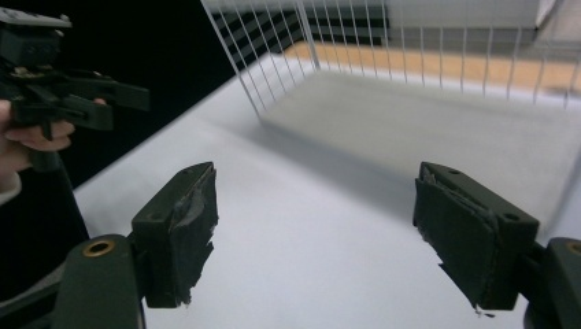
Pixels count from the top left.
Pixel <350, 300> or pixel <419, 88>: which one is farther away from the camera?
Pixel <419, 88>
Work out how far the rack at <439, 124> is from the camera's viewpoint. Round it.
Roughly 14 inches
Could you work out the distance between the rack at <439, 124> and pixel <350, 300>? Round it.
Roughly 9 inches
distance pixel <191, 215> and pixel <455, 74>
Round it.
Roughly 17 inches
